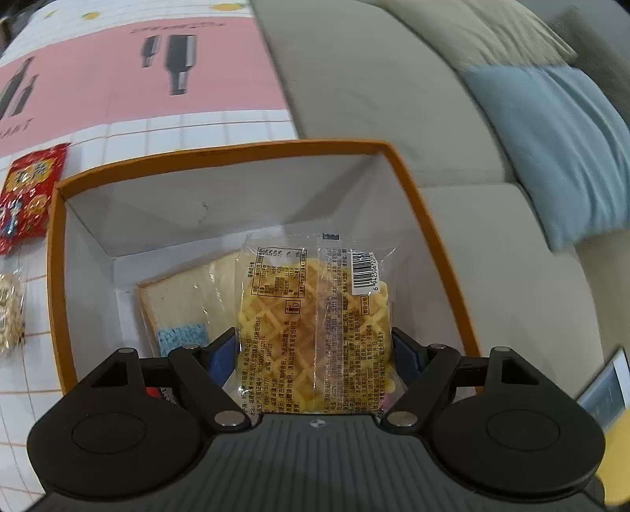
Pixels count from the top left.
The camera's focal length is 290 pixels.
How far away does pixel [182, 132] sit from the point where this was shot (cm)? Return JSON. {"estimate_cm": 26.5}
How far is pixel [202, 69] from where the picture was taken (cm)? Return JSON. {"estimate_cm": 30.5}
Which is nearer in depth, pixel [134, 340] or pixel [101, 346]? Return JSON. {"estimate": "pixel [101, 346]"}
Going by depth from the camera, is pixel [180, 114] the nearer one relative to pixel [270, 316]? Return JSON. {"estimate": false}
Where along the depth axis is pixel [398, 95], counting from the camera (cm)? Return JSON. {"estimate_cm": 41.4}
